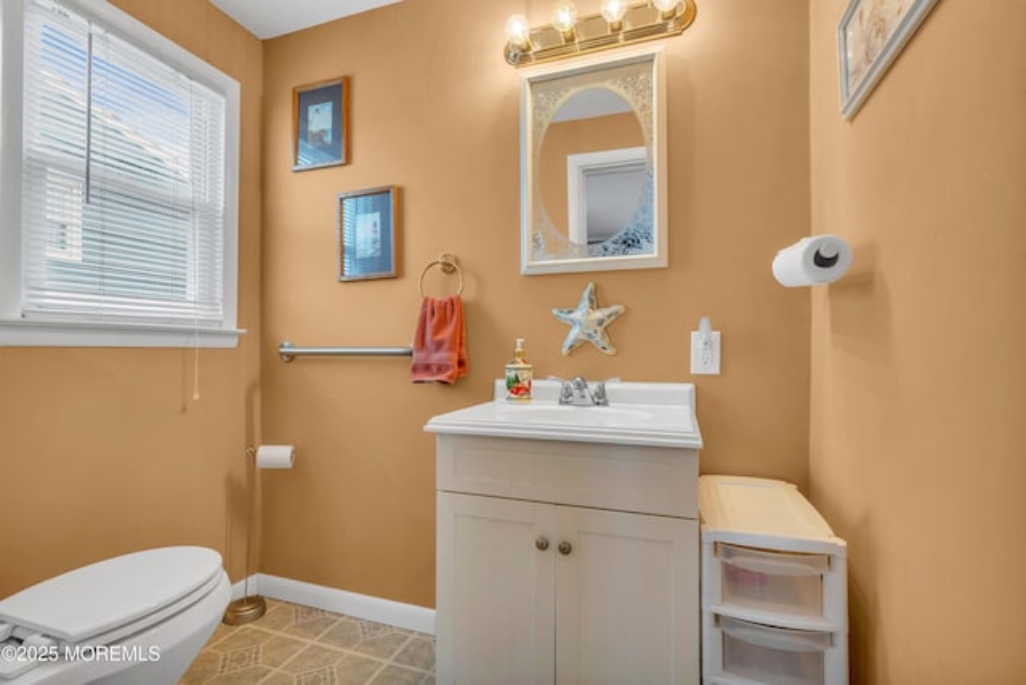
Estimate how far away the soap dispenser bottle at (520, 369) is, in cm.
158.4
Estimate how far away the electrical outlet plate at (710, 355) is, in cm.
146.0
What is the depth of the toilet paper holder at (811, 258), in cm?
99.8
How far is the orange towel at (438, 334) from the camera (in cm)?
171.9
